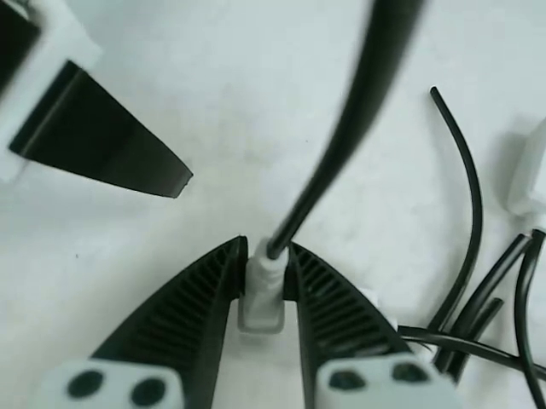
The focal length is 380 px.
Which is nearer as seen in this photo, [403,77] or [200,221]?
[200,221]

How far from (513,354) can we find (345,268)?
0.219 feet

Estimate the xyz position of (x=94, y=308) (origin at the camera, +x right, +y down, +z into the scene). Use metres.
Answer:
(-0.071, 0.040, 0.148)

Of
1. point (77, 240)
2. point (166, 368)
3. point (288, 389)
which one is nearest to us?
point (166, 368)

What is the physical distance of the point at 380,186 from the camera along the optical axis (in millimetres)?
171

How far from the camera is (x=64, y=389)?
6.9 centimetres

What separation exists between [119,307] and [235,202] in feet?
0.203

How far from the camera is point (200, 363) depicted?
83 mm

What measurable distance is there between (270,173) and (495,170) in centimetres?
10.2

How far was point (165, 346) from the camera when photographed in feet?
0.278

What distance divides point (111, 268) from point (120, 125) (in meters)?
0.073

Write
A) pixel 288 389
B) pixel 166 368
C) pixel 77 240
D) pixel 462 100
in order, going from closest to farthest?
pixel 166 368 < pixel 288 389 < pixel 77 240 < pixel 462 100

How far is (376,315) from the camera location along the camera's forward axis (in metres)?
0.095

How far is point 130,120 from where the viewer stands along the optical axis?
0.107 m

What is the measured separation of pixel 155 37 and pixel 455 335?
0.674ft

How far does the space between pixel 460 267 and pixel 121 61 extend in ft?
0.632

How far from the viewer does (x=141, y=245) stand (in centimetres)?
15.9

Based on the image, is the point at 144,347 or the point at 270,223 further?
the point at 270,223

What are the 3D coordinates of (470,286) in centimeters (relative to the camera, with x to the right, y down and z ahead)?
(7.4, 3.2, 15.1)

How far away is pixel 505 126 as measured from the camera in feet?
0.612

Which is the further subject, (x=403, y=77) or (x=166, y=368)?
(x=403, y=77)

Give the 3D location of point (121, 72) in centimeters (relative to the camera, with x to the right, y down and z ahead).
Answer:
(-8.3, -6.9, 20.1)

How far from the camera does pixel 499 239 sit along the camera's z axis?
16.0 cm
